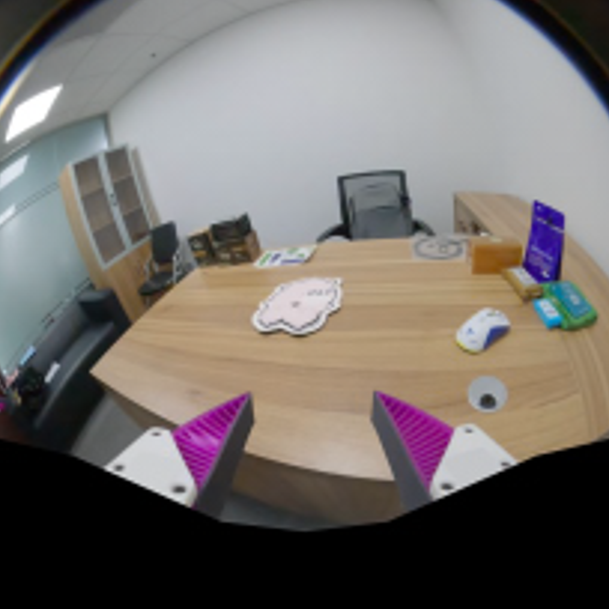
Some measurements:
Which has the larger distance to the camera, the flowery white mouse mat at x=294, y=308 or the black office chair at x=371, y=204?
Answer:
the black office chair
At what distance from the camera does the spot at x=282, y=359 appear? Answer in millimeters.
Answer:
469 mm
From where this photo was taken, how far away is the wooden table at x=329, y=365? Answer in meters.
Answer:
0.431 m
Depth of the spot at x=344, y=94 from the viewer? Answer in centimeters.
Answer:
137.0 cm
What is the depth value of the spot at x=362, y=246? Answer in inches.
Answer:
32.4 in
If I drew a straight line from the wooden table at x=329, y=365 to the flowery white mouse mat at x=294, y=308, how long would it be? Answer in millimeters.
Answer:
195 mm
